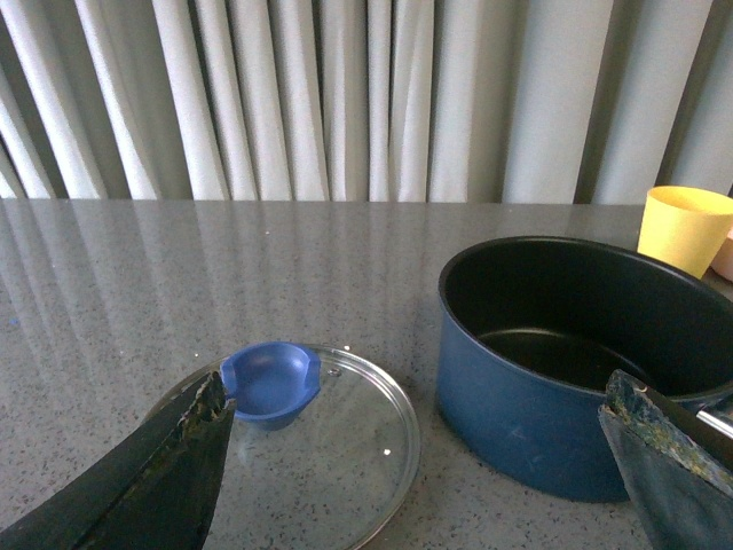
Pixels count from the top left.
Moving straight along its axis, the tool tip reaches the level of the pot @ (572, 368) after eighteen centimetres.
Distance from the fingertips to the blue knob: eighteen centimetres.
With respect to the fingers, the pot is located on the right.
